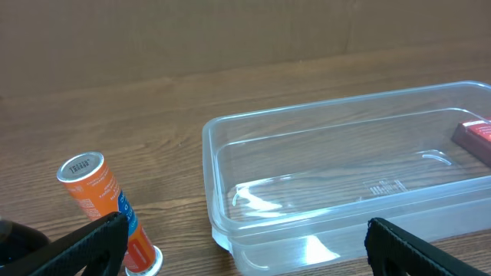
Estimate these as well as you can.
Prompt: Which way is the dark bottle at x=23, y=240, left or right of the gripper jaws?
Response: Left

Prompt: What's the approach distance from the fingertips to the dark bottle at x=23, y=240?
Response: 6.5 centimetres

